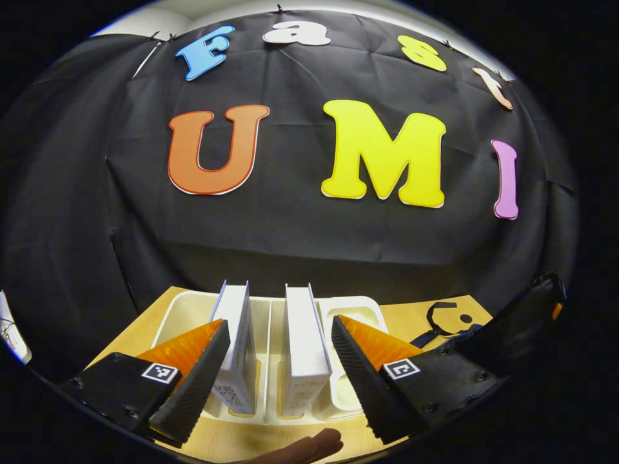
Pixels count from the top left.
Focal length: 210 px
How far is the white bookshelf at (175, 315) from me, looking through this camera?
It's about 25.9 cm away.
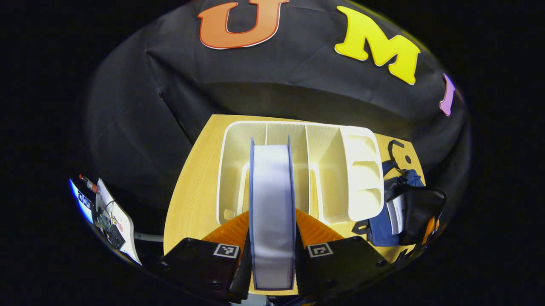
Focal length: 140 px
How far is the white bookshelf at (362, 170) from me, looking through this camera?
It's about 25.7 cm away.
